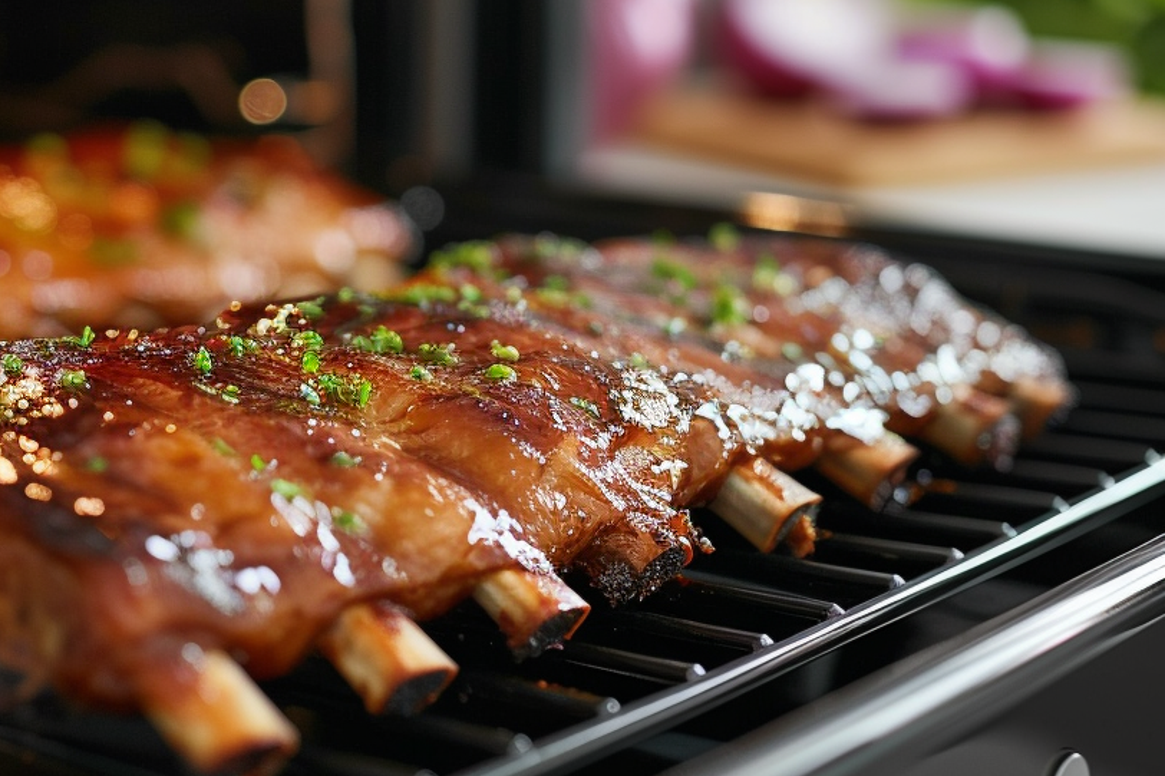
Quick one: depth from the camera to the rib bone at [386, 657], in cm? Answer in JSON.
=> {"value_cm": 58.7}
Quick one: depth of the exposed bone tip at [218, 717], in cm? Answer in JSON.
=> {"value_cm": 54.9}
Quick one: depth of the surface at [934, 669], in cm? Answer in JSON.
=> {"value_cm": 59.4}
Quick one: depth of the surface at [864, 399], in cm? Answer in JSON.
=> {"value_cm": 75.9}
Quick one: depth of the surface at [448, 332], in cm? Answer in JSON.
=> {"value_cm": 72.1}
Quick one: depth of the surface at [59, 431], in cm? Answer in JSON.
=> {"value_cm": 61.4}
